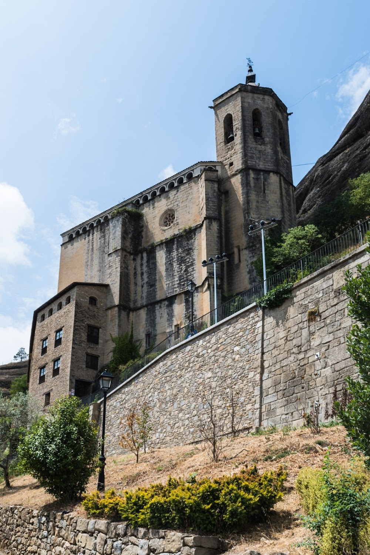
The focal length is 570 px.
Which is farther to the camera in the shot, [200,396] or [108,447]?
[108,447]

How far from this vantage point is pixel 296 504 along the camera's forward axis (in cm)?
965

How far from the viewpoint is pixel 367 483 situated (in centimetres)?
851

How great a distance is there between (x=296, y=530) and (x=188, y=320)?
1056 inches

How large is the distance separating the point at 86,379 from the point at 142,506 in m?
27.2

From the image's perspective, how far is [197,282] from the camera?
36406mm

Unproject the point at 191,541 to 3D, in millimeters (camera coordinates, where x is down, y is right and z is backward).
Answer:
(3940, 102, -8508)

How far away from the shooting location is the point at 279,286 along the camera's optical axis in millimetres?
19297

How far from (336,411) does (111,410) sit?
1434 cm

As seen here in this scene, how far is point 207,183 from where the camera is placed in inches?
1485

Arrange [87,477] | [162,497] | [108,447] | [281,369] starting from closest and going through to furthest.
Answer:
1. [162,497]
2. [87,477]
3. [281,369]
4. [108,447]

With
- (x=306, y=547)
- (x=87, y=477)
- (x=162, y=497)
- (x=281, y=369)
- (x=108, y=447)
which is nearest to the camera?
(x=306, y=547)

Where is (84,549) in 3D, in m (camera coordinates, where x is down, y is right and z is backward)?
(5.43, -2.01, -11.40)

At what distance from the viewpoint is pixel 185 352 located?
23.1 m

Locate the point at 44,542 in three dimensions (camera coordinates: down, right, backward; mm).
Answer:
(6146, -3264, -13234)

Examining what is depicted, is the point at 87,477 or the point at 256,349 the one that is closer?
the point at 87,477

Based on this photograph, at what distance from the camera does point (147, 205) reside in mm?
43438

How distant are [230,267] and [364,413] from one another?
26.6m

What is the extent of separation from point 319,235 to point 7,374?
39712 millimetres

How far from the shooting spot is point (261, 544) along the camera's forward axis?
838 centimetres

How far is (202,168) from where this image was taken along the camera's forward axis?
39.5 m

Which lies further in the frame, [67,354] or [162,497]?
[67,354]

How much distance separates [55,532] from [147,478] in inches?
117
